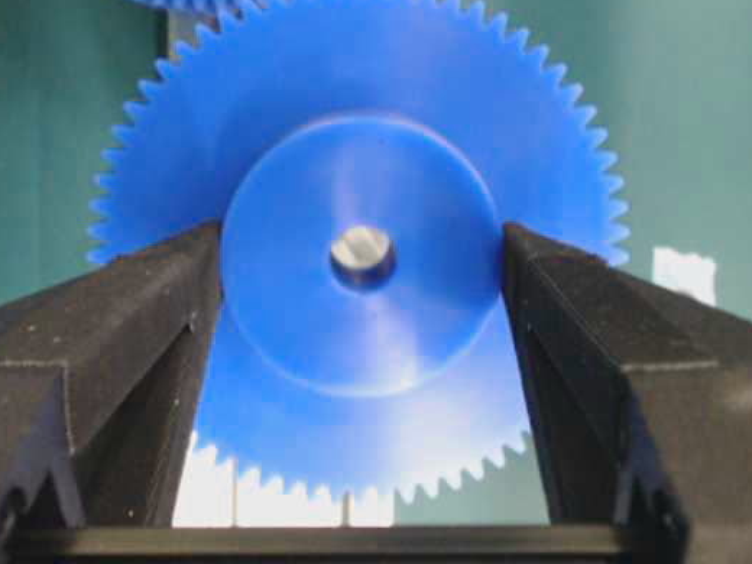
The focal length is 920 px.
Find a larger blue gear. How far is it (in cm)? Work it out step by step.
Pixel: (340, 155)
Endpoints: (246, 21), (501, 449)
Apparent size = √((501 - 246)² + (449 - 21)²) = 498 px
True size ≈ 8.9 cm
Depth = focal length · true size / apparent size = 920 · 8.9 / 498 = 16.4 cm
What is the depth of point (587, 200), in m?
0.16
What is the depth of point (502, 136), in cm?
16.2
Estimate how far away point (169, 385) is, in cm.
13.1
